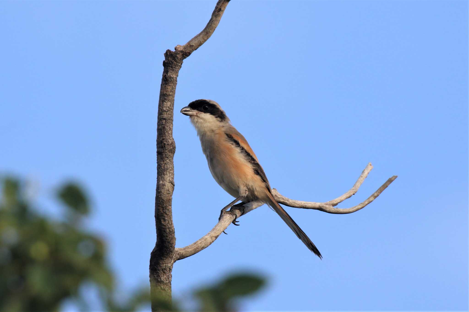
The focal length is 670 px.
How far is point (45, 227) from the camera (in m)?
0.323
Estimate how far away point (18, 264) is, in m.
0.325
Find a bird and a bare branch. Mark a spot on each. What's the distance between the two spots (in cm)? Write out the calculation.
Bird: pixel (235, 162), depth ≈ 71.4 cm
Bare branch: pixel (285, 202), depth ≈ 74.3 cm
Difference in the image plane ≈ 7.1 cm
Depth difference = 74.3 - 71.4 = 2.9 cm
Distance = sqrt(difference in the image plane^2 + depth difference^2) = sqrt(7.1^2 + 2.9^2) = 7.7 cm
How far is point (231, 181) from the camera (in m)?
0.714
